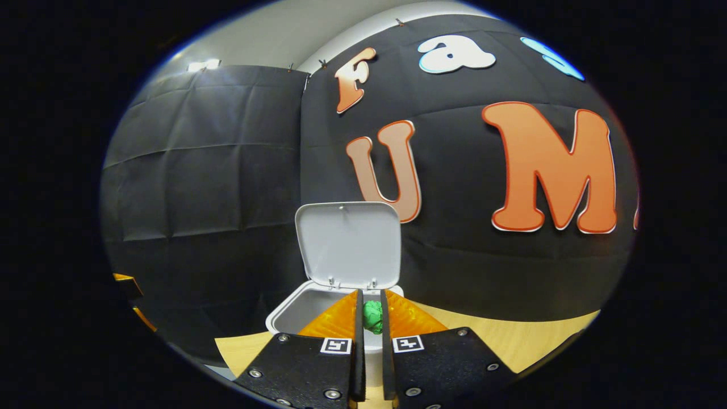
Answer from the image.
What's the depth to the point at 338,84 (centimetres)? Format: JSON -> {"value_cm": 58.7}
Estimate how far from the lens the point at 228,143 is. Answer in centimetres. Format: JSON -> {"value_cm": 63.0}
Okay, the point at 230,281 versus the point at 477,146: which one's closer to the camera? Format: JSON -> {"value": "point at 477,146"}
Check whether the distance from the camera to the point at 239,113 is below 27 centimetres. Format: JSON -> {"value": false}
